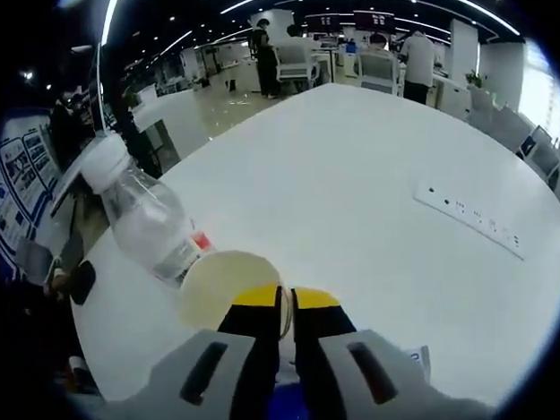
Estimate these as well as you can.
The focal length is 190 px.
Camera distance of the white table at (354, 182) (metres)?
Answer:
0.269 m
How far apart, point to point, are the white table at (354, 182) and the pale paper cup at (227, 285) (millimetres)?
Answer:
229 mm
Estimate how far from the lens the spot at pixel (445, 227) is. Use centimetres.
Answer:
18.7 cm
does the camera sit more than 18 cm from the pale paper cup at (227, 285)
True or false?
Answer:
false
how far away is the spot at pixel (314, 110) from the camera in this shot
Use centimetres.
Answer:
47.7 cm
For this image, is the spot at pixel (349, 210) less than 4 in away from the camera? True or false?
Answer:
false
